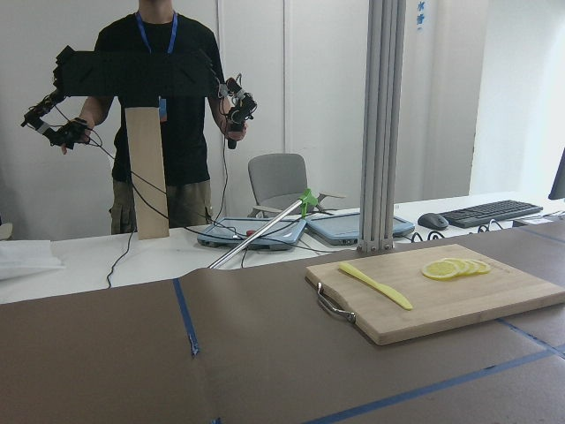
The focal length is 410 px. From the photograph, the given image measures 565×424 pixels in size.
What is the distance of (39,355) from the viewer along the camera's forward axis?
496 mm

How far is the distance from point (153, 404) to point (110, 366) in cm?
9.3

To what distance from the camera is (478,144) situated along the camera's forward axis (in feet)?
8.06

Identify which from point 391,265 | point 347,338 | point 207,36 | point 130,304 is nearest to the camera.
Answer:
point 347,338

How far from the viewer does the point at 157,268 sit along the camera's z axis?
3.421 ft

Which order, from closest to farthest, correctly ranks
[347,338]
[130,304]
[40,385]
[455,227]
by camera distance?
[40,385]
[347,338]
[130,304]
[455,227]

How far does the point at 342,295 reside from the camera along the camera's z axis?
23.74 inches

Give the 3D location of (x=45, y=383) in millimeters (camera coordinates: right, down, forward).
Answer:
(-258, 184, 444)

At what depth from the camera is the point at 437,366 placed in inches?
18.19

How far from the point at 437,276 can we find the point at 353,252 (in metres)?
0.19

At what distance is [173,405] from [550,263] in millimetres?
698

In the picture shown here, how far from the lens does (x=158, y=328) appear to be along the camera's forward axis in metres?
0.56

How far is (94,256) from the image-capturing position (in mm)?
1136

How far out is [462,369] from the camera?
456 millimetres

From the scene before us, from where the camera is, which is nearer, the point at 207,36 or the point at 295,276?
the point at 295,276

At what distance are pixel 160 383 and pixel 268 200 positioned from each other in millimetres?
1961

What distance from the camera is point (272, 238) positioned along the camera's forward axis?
3.791 ft

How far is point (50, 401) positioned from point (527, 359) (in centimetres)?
52.1

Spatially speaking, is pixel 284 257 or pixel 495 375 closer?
pixel 495 375

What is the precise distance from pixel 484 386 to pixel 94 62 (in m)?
1.17

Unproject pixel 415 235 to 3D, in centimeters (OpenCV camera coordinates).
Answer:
(40.6, 6.5, 126.1)

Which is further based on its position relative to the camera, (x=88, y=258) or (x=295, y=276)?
(x=88, y=258)

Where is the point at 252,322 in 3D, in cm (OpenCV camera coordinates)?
(-4.2, 14.9, 56.3)
